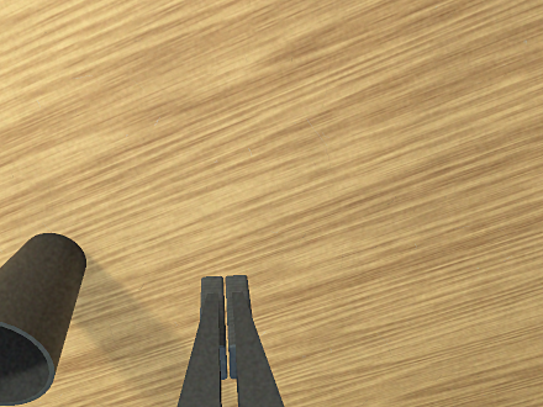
the cup at column 17, row 305 depth estimate (inches) = 8.4
foreground pick, pixel column 146, row 352 vs pixel column 333, row 206 = pixel column 333, row 206
pixel column 358, row 369 distance from lens (inches) = 15.2
depth of pixel column 138, row 51 (inches) = 9.4
depth to pixel column 253, row 234 (inches) = 12.1
viewer distance to pixel column 343, row 406 (inches) = 16.1
